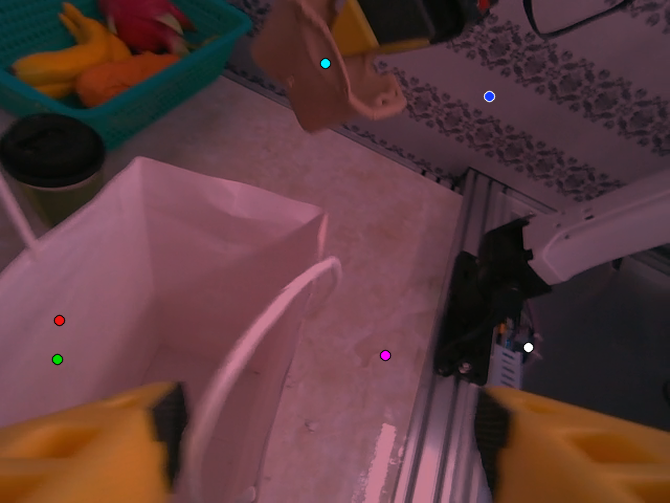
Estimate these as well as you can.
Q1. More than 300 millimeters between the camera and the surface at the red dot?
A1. No

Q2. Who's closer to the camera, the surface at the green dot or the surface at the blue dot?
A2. The surface at the green dot

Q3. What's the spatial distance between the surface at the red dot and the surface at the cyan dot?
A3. 196 millimeters

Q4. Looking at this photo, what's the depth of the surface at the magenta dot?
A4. 494 millimeters

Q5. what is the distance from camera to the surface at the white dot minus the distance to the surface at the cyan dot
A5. 353 millimeters

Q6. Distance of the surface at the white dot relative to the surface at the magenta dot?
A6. 214 millimeters

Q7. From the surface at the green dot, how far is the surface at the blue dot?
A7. 675 millimeters

